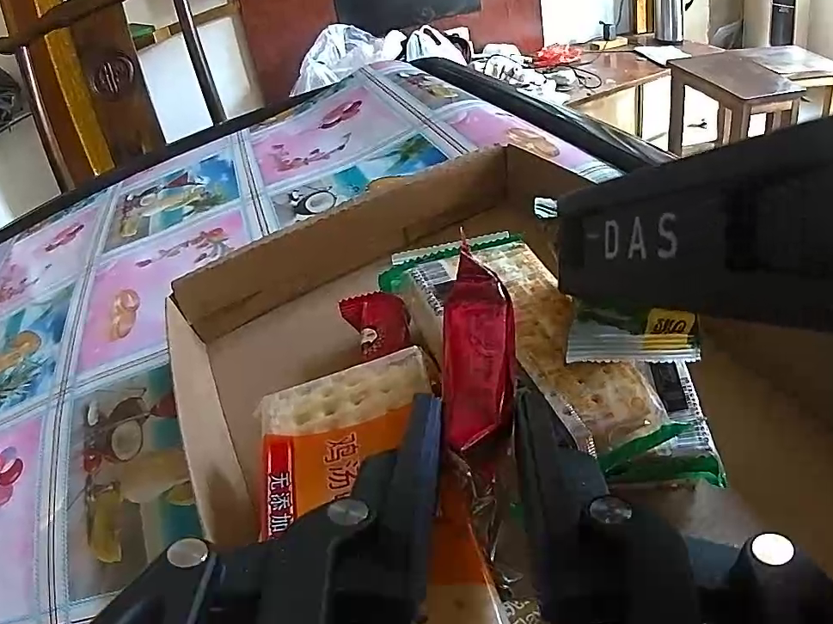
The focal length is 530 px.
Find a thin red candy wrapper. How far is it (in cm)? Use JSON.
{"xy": [479, 314], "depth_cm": 14.2}
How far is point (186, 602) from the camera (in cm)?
5.5
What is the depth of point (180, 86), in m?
1.306
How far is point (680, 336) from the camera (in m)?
0.161
